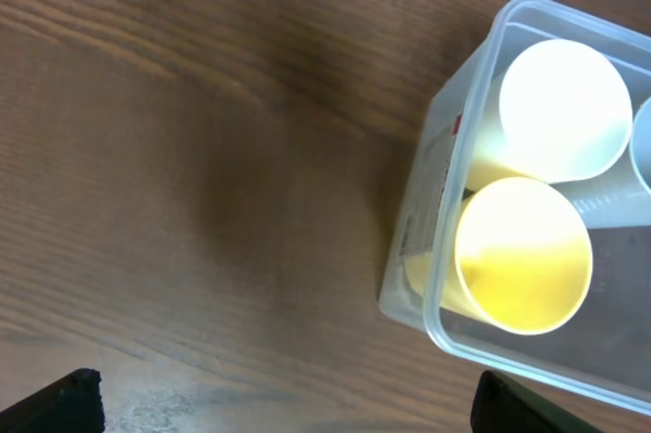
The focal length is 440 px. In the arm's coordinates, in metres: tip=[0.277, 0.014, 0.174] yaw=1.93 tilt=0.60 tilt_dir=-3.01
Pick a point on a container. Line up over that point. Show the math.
Container: pixel (623, 355)
Going straight down, the gripper lands at: (237, 327)
Offset right in the picture ≈ 0.278 m
Offset up in the picture ≈ -0.021 m
Picture right, in the arm's axes = (cos(yaw), sin(yaw)) = (cos(1.93), sin(1.93)) = (-0.352, 0.936)
Picture up, in the arm's axes = (-sin(yaw), cos(yaw)) = (-0.936, -0.352)
Move = offset right × picture right + offset up × picture up = 0.278 × (-0.352, 0.936) + (-0.021) × (-0.936, -0.352) = (-0.078, 0.268) m
Goal = tip + move = (0.277, 0.014) + (-0.078, 0.268) = (0.199, 0.282) m
Distance to move = √((-0.078)² + 0.268²) = 0.279 m
Lined up to begin with (within 0.02 m)? 0.279 ≥ 0.02, so no
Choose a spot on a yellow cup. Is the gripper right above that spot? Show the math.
Yellow cup: pixel (516, 281)
Going straight down, the gripper lands at: (237, 327)
Offset right in the picture ≈ 0.163 m
Offset up in the picture ≈ 0.030 m
Picture right, in the arm's axes = (cos(yaw), sin(yaw)) = (cos(1.93), sin(1.93)) = (-0.352, 0.936)
Picture up, in the arm's axes = (-sin(yaw), cos(yaw)) = (-0.936, -0.352)
Move = offset right × picture right + offset up × picture up = 0.163 × (-0.352, 0.936) + 0.030 × (-0.936, -0.352) = (-0.085, 0.142) m
Goal = tip + move = (0.277, 0.014) + (-0.085, 0.142) = (0.192, 0.156) m
Distance to move = √((-0.085)² + 0.142²) = 0.165 m
Lined up (within 0.02 m)? 0.165 ≥ 0.02, so no
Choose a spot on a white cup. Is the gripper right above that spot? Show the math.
White cup: pixel (555, 124)
Going straight down, the gripper lands at: (237, 327)
Offset right in the picture ≈ 0.159 m
Offset up in the picture ≈ 0.110 m
Picture right, in the arm's axes = (cos(yaw), sin(yaw)) = (cos(1.93), sin(1.93)) = (-0.352, 0.936)
Picture up, in the arm's axes = (-sin(yaw), cos(yaw)) = (-0.936, -0.352)
Move = offset right × picture right + offset up × picture up = 0.159 × (-0.352, 0.936) + 0.110 × (-0.936, -0.352) = (-0.159, 0.110) m
Goal = tip + move = (0.277, 0.014) + (-0.159, 0.110) = (0.118, 0.124) m
Distance to move = √((-0.159)² + 0.110²) = 0.193 m
Lined up (within 0.02 m)? 0.193 ≥ 0.02, so no
